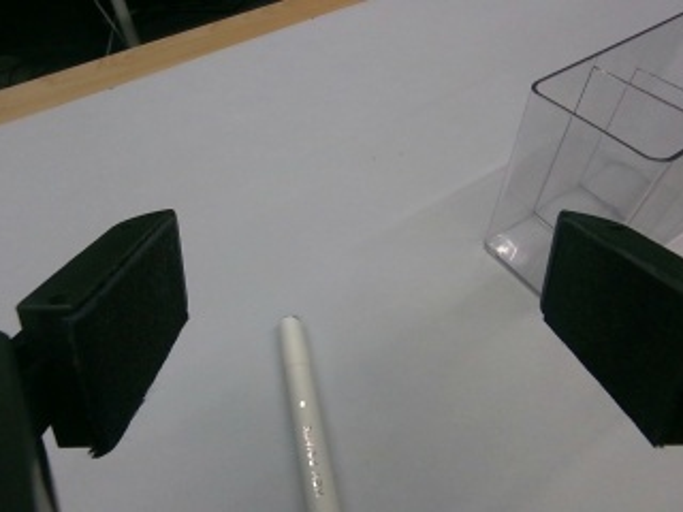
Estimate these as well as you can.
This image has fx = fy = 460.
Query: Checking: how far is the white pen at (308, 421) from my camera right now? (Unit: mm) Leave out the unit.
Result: 203
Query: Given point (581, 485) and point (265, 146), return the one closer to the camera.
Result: point (581, 485)
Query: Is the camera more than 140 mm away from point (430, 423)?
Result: Yes
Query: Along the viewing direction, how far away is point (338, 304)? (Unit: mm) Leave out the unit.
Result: 252
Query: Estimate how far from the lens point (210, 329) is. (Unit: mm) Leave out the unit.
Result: 246
